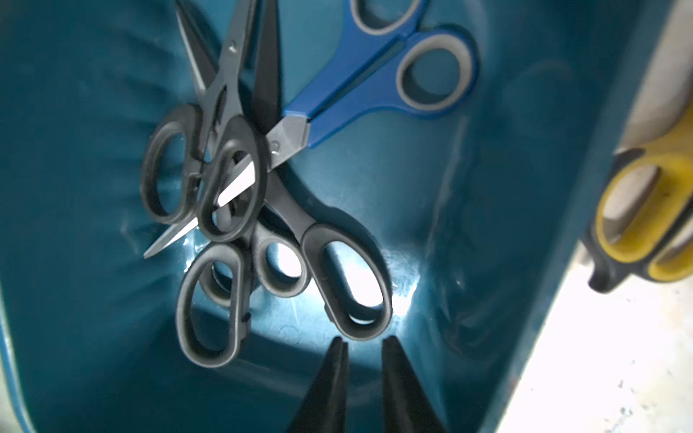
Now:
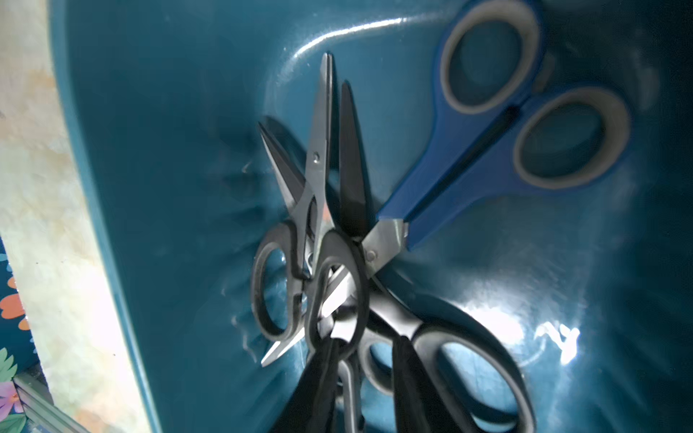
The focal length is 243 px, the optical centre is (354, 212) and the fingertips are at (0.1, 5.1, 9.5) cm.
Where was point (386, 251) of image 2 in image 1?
[288, 146]
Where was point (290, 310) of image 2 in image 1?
[184, 191]
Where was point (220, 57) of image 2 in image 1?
out of view
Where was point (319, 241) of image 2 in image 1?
[225, 124]
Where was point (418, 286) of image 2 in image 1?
[314, 193]
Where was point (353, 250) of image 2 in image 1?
[256, 139]
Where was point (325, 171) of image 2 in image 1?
[240, 62]
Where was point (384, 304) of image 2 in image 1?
[281, 200]
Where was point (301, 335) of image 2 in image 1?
[194, 224]
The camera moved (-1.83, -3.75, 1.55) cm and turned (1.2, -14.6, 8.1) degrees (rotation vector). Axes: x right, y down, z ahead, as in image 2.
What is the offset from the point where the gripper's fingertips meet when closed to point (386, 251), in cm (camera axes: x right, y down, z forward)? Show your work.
In image 1: (288, 146)
Lens distortion: small, but non-square pixels can throw off triangulation
Depth ≈ 9.9 cm
Right of the camera = (x − centre x) × depth ÷ focal length = (386 − 354) × 9.9 ÷ 243 = 1.3 cm
Down from the camera = (y − centre y) × depth ÷ focal length = (251 − 212) × 9.9 ÷ 243 = 1.6 cm
Offset = (right, down, depth) − fingertips = (1.3, 1.6, 9.9) − (0.1, 5.1, 9.5) = (1.2, -3.5, 0.4) cm
If I closed now, would that point be between the fingertips? no
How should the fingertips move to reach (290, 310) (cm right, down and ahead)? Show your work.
In image 1: (184, 191)
Lens distortion: small, but non-square pixels can throw off triangulation
Depth ≈ 10.6 cm
Right of the camera ≈ -2.8 cm
Down from the camera ≈ 4.0 cm
Offset = (right, down, depth) − fingertips = (-2.8, 4.0, 10.6) − (0.1, 5.1, 9.5) = (-2.9, -1.1, 1.1) cm
If I closed now, would that point be between the fingertips? maybe
